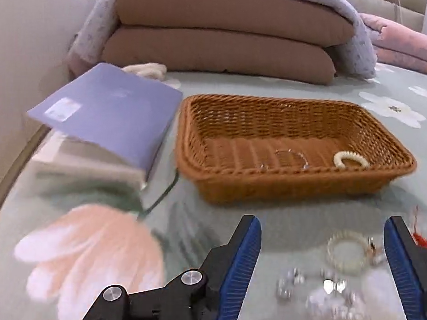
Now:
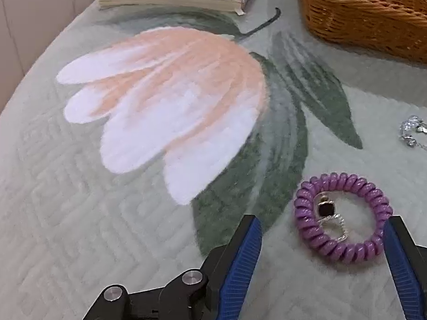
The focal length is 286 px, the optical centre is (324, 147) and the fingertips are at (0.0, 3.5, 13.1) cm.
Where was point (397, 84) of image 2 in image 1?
[281, 234]
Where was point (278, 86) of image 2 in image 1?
[172, 264]
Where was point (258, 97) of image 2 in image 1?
[158, 277]
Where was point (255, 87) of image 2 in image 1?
[156, 267]
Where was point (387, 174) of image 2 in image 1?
out of view
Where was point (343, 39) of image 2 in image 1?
[230, 199]
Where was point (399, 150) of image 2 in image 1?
[274, 306]
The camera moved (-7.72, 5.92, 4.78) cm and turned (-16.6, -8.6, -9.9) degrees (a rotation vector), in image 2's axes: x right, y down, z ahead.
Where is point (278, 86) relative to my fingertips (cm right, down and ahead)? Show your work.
Same point in image 1: (172, 264)
Lens distortion: too large to triangulate
Depth by eye ≈ 20.0 cm
Right of the camera ≈ -3.3 cm
Down from the camera ≈ -4.4 cm
From the fingertips = (right, down, depth) - fingertips = (-3.3, -4.4, 20.0) - (0.0, 3.5, 13.1) = (-3.3, -7.9, 6.9) cm
Would closing now pinch that exact spot? no
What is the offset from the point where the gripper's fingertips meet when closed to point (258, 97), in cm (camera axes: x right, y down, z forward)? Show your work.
Same point in image 1: (158, 277)
Lens distortion: too large to triangulate
Depth by eye ≈ 18.7 cm
Right of the camera = (x - centre x) * depth / focal length = (258 - 324) * 18.7 / 286 = -4.3 cm
Down from the camera = (y - centre y) * depth / focal length = (97 - 147) * 18.7 / 286 = -3.3 cm
From the fingertips = (right, down, depth) - fingertips = (-4.3, -3.3, 18.7) - (0.0, 3.5, 13.1) = (-4.3, -6.8, 5.6) cm
Would closing now pinch that exact spot? no
